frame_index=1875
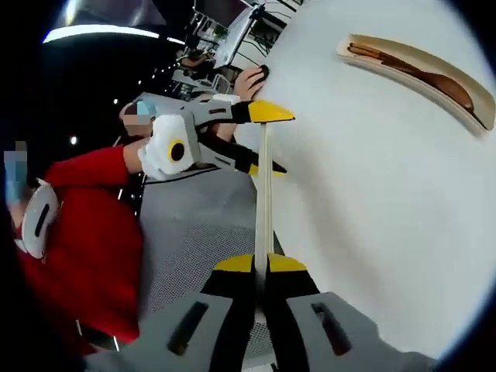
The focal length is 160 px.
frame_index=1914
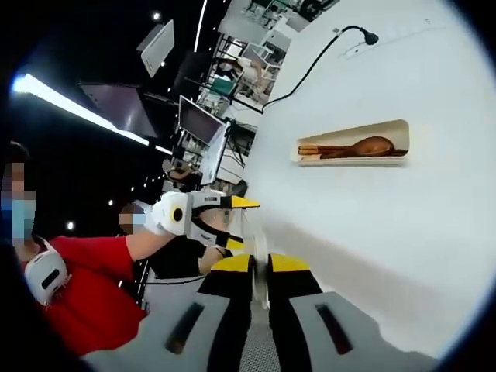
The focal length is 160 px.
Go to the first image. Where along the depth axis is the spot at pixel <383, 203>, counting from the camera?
approx. 13.2 cm

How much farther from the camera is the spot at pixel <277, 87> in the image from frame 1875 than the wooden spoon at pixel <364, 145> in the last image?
16.1 cm

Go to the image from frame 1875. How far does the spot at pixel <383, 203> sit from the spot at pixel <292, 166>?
approx. 16.3 cm

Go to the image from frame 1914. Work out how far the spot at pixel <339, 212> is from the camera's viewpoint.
approx. 21.2 cm

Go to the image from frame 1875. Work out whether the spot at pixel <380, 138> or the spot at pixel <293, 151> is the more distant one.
the spot at pixel <293, 151>

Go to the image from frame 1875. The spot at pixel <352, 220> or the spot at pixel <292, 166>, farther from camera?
the spot at pixel <292, 166>

